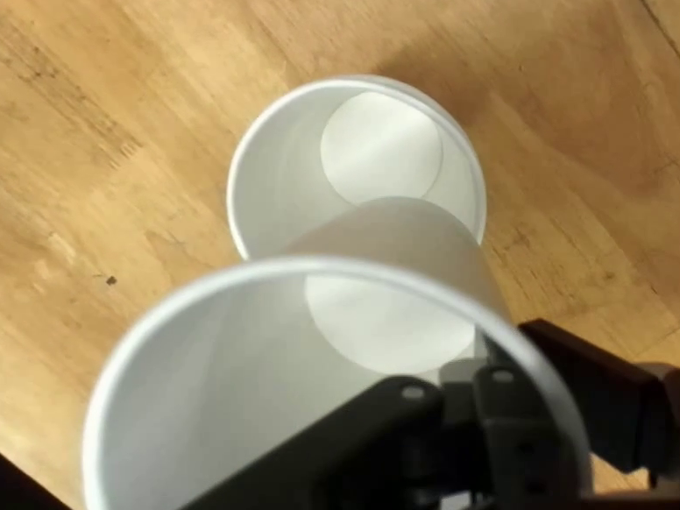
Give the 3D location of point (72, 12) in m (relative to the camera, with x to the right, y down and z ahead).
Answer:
(-0.129, -0.118, 0.329)

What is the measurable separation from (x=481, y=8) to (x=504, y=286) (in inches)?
5.68

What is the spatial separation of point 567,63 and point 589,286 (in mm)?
119

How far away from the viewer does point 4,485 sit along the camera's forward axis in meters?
1.092

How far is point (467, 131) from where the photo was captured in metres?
0.320

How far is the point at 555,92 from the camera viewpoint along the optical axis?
1.007 feet

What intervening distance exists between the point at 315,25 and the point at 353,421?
0.246 m

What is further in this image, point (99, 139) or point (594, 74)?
point (99, 139)

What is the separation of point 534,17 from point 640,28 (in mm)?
50

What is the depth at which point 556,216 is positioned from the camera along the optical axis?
0.328 metres

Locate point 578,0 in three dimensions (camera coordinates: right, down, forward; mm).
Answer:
(111, -119, 291)

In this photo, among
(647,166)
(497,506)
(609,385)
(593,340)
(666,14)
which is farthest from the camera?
(593,340)

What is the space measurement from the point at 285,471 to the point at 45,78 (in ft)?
1.005

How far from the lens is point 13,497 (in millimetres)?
1097

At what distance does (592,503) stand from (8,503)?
47.52 inches

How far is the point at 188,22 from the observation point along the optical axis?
0.322 meters

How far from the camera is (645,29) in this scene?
291mm

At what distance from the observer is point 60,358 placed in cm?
40.4

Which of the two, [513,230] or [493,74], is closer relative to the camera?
[493,74]

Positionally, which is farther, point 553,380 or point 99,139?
point 99,139

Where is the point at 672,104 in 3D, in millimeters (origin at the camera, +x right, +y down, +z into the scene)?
(162, -74, 301)

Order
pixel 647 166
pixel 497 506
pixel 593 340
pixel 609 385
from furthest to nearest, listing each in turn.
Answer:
pixel 593 340
pixel 647 166
pixel 609 385
pixel 497 506

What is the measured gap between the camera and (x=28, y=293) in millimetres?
390
